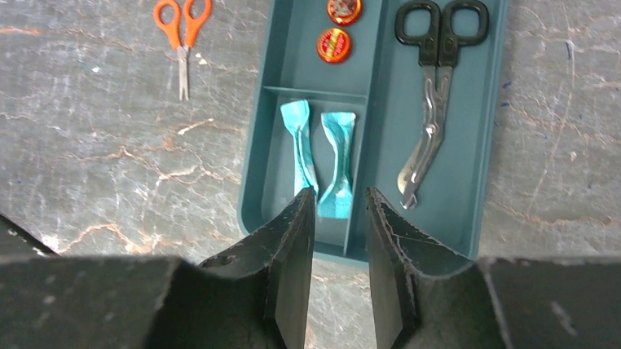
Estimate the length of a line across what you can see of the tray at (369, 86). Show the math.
Physical span ~ 15.3 cm
Opposite edges: (257, 88), (492, 118)
Span in pixels = sqrt((492 - 257)**2 + (118 - 88)**2) = 237 px
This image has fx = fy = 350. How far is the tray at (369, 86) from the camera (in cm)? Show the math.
Distance from the camera = focal length * physical span / span in pixels = 350 * 15.3 / 237 = 22.6 cm
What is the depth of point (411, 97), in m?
0.24
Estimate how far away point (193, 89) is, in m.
0.29
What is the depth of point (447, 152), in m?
0.24
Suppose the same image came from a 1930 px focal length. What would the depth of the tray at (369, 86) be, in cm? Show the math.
Distance from the camera = focal length * physical span / span in pixels = 1930 * 15.3 / 237 = 124.6 cm
